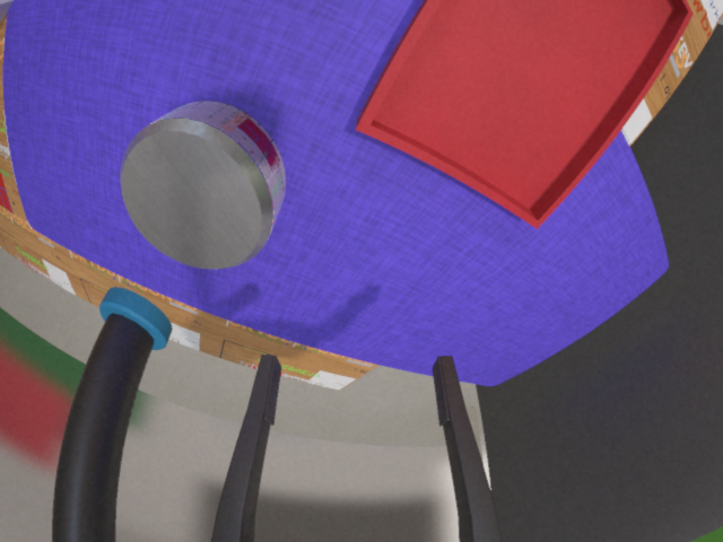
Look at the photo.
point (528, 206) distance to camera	5.6 inches.
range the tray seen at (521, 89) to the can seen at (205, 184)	5.7 inches.
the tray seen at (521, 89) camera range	3.8 inches.
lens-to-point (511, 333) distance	9.9 inches.
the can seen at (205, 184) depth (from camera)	3.9 inches.
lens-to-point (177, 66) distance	3.5 inches.
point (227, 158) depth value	3.7 inches.
